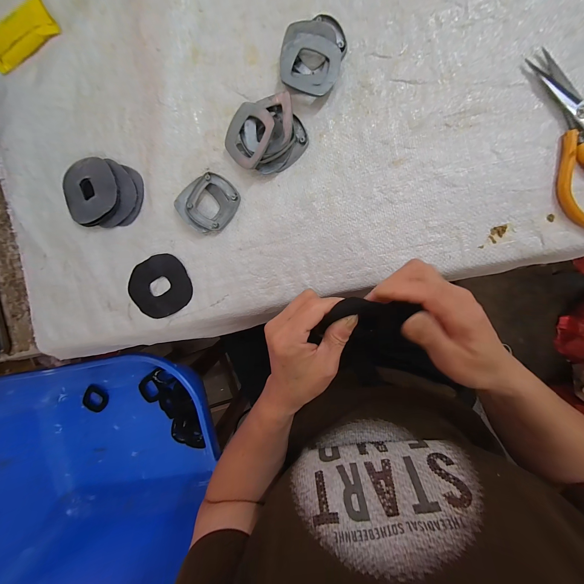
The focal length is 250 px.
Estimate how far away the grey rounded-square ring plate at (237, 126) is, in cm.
27.9
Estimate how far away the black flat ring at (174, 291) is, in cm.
32.1
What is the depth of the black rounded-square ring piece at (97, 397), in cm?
61.9
